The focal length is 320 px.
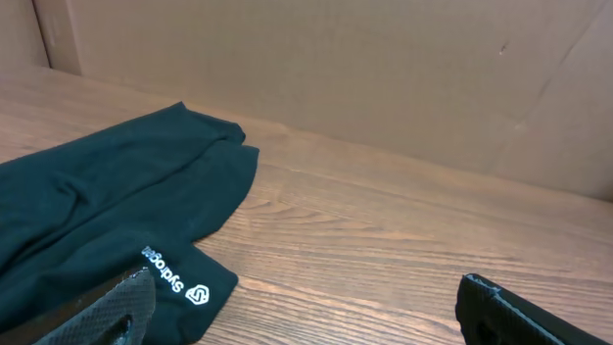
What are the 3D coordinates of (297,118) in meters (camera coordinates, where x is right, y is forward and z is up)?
(-0.018, 0.607, 0.103)

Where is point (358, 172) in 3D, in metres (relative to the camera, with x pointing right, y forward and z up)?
(0.085, 0.519, -0.001)

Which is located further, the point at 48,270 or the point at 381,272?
the point at 381,272

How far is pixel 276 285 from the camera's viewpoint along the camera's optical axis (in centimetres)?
29.6

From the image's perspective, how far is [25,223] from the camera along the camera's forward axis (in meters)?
0.27

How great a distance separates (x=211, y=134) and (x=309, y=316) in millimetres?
317

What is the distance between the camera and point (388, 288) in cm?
32.3

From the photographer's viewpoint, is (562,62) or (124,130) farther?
(562,62)

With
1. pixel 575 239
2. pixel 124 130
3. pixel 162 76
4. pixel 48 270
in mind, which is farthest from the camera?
pixel 162 76

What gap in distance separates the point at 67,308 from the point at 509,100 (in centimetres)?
64.9

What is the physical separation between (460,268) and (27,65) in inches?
31.20

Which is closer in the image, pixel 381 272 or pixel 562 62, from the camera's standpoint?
pixel 381 272

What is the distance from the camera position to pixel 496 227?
466 millimetres

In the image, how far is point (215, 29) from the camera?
530mm

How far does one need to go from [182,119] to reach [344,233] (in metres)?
0.32

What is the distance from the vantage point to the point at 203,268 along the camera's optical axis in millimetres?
273

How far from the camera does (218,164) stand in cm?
42.7

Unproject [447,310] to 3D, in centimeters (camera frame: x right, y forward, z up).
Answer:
(14.1, 31.4, -13.7)

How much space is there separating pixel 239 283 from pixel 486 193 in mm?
466

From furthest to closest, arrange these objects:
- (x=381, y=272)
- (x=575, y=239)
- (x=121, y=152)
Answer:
(x=575, y=239) → (x=121, y=152) → (x=381, y=272)

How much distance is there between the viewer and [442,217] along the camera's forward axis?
18.10 inches

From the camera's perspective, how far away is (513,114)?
1.844 ft

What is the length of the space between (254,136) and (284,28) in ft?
0.60
